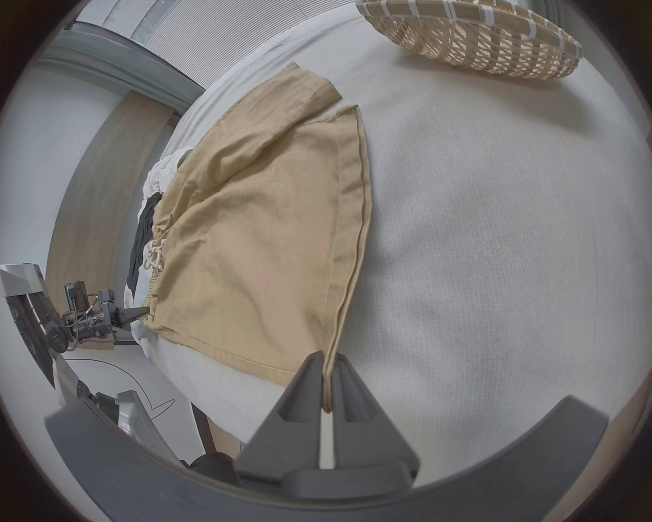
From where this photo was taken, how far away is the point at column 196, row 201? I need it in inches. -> 9.1
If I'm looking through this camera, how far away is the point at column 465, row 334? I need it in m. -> 0.081
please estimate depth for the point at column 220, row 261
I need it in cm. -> 18.3
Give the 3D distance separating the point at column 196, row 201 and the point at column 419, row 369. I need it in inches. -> 13.4
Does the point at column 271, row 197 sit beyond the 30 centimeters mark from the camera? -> Nope.
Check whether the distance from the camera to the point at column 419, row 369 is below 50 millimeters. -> Nope.
